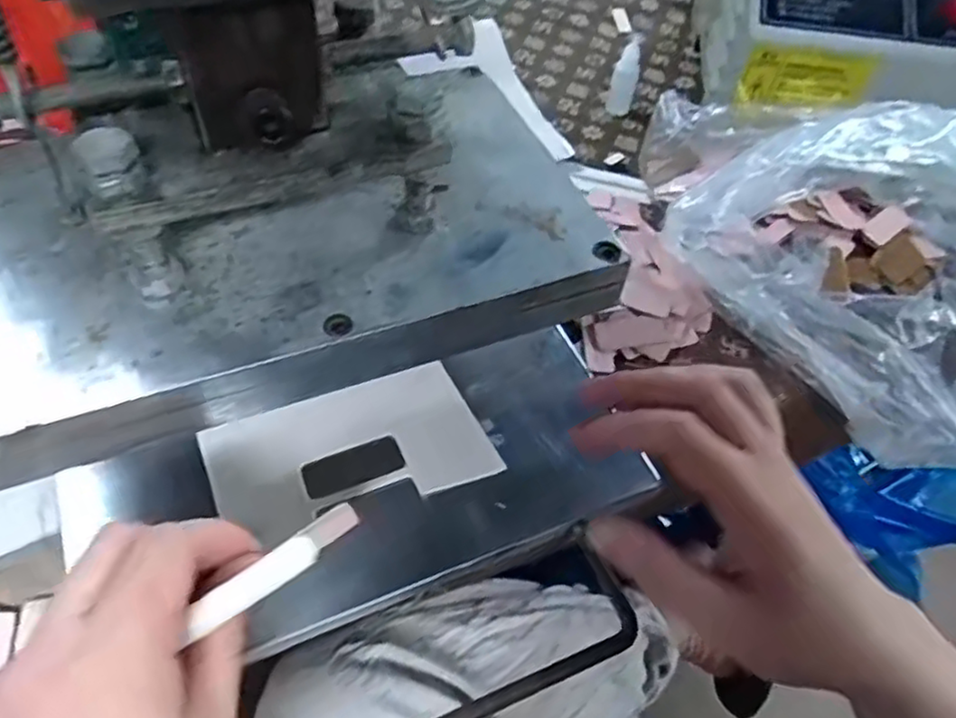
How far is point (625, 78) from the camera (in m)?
0.66
